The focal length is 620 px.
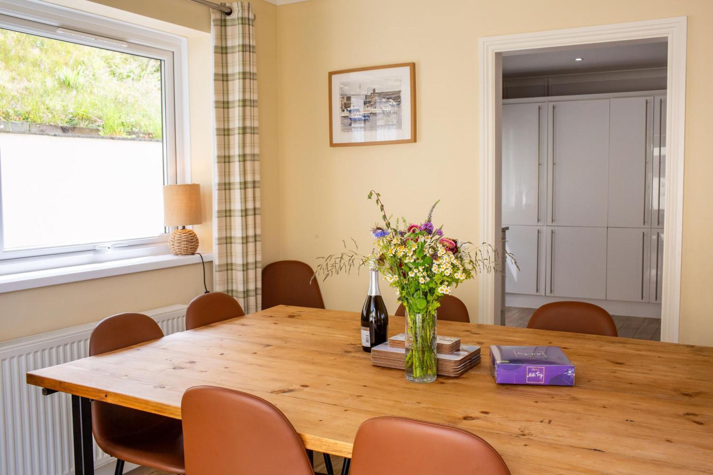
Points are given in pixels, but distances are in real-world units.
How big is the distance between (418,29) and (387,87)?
39 cm

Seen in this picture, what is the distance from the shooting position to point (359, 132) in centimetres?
395

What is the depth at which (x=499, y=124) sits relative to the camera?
145 inches

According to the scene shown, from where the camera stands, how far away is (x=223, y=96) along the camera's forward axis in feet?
12.0

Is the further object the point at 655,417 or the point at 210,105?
the point at 210,105

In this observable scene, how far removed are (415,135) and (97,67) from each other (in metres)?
1.83

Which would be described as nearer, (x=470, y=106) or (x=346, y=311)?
(x=346, y=311)

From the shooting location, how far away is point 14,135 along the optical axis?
2.91 m

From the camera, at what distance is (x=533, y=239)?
21.2ft

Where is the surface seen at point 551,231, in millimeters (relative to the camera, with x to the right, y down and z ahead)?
(2015, -59, 6375)

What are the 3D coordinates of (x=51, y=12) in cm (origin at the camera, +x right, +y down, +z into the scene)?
(-149, -110, 301)

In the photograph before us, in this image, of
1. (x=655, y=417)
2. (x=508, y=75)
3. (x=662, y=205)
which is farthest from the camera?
(x=508, y=75)

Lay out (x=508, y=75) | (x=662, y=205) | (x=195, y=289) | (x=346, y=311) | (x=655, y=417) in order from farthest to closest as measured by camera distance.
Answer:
1. (x=508, y=75)
2. (x=662, y=205)
3. (x=195, y=289)
4. (x=346, y=311)
5. (x=655, y=417)

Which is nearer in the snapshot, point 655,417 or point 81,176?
point 655,417

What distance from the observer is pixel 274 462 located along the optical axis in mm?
1481

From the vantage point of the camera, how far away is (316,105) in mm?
4102

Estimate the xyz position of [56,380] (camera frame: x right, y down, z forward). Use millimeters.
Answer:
(-939, 446, 1929)

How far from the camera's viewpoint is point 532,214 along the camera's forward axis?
21.2ft

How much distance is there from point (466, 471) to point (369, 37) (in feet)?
10.4

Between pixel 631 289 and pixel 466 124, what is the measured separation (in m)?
3.38

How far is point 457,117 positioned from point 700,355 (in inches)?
78.5

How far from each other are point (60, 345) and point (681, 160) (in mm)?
3095

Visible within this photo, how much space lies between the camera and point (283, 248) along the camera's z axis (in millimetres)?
4293
